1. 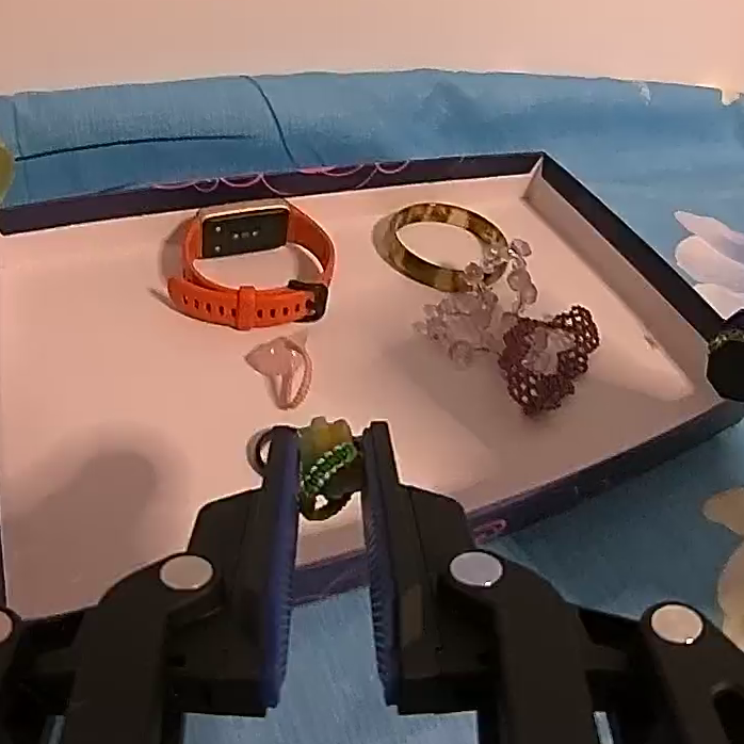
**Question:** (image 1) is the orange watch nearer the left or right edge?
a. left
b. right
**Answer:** a

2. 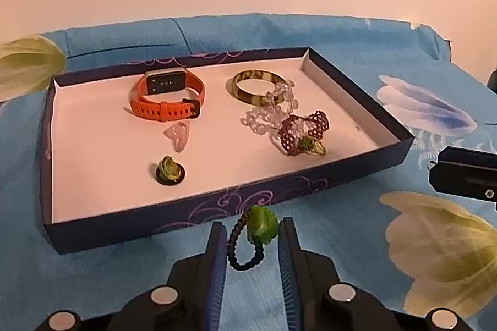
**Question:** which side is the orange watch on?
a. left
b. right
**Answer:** a

